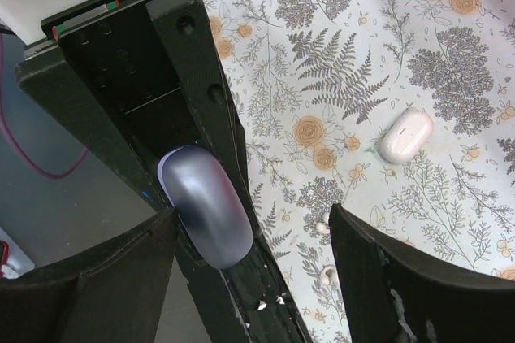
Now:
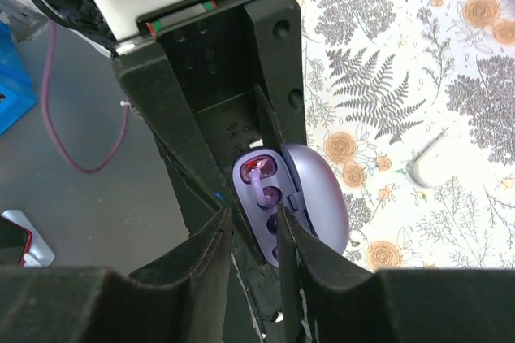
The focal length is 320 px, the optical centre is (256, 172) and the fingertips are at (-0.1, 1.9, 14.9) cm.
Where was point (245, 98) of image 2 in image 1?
[178, 95]
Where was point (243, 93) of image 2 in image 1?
[173, 91]
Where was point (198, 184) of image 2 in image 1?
[127, 184]
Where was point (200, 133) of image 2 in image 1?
[119, 134]
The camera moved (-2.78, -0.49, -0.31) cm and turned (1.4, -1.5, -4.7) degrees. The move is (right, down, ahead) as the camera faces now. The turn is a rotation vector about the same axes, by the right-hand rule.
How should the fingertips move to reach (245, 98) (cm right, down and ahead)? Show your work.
Same point in image 1: (178, 95)
Lens distortion: small
Corrected for the turn = (178, 95) rotated by (-1.4, 1.5, 4.7) degrees = (193, 98)
Parallax in x = 193 - 245 = -52 px
Pixels from centre = 193 - 256 = -63 px
Depth = (focal length * move right - pixels from centre * move ahead) / parallax = (320 * (-2.78) - (-63) * (-0.31)) / (-52) = (-889.6 - 19.53) / (-52) = -909.13 / (-52) = 17.5 cm
Right of the camera = (x - centre x) * depth / focal length = (245 - 256) * 17.5 / 320 = -0.6 cm
Down from the camera = (y - centre y) * depth / focal length = (98 - 172) * 17.5 / 320 = -4.0 cm
Offset = (right, down, depth) - fingertips = (-0.6, -4.0, 17.5) - (-0.1, 1.9, 14.9) = (-0.5, -5.9, 2.6) cm
If I closed now, would that point be between the fingertips? no
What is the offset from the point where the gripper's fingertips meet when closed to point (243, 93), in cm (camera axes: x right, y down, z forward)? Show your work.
Same point in image 1: (173, 91)
Lens distortion: small
Corrected for the turn = (173, 91) rotated by (-1.4, 1.5, 4.7) degrees = (189, 94)
Parallax in x = 189 - 243 = -54 px
Pixels from centre = 189 - 256 = -67 px
Depth = (focal length * move right - pixels from centre * move ahead) / parallax = (320 * (-2.78) - (-67) * (-0.31)) / (-54) = (-889.6 - 20.77) / (-54) = -910.37 / (-54) = 16.9 cm
Right of the camera = (x - centre x) * depth / focal length = (243 - 256) * 16.9 / 320 = -0.7 cm
Down from the camera = (y - centre y) * depth / focal length = (93 - 172) * 16.9 / 320 = -4.2 cm
Offset = (right, down, depth) - fingertips = (-0.7, -4.2, 16.9) - (-0.1, 1.9, 14.9) = (-0.6, -6.1, 2.0) cm
If I closed now, would that point be between the fingertips? no
